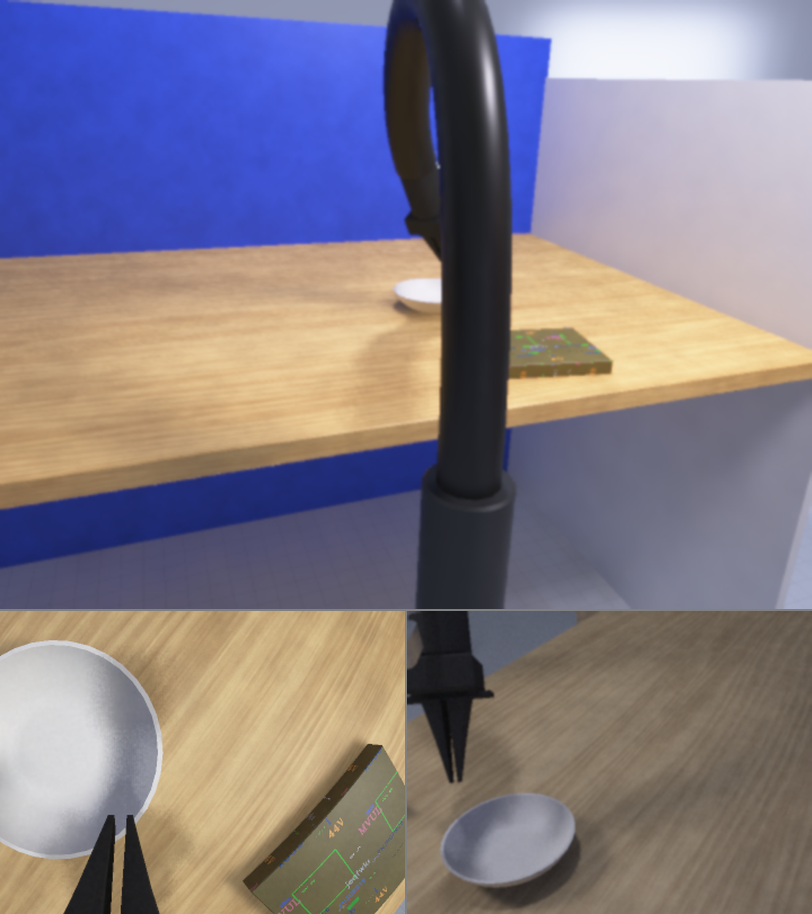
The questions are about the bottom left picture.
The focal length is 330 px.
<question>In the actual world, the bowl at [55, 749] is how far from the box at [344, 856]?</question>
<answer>The 3D distance between the bowl at [55, 749] and the box at [344, 856] comes to 24.1 centimetres.</answer>
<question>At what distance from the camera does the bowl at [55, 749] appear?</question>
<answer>The bowl at [55, 749] lies at roughly 21.2 centimetres from the camera.</answer>
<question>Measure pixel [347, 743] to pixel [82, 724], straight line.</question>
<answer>distance from pixel [347, 743] to pixel [82, 724] is roughly 21.5 centimetres</answer>
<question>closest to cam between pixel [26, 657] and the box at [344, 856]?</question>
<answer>Of pixel [26, 657] and the box at [344, 856], the one in front from the camera's view is pixel [26, 657].</answer>
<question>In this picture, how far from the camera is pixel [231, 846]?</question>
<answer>The z-distance from the camera to pixel [231, 846] is 25.4 centimetres.</answer>
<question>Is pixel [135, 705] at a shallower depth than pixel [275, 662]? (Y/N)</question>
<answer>Y</answer>
